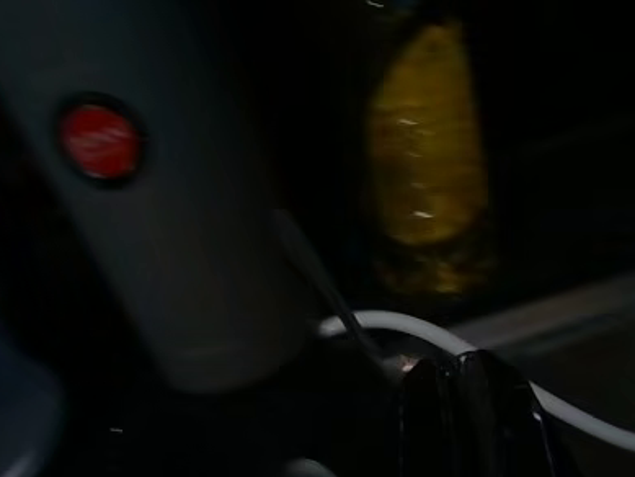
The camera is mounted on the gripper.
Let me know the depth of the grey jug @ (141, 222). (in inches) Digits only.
13.0

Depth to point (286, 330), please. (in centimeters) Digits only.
37.1

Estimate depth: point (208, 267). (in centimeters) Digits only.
34.2

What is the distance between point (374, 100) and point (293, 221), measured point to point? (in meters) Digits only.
0.082

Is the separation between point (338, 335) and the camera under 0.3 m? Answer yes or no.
no

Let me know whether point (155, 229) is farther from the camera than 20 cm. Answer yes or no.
yes

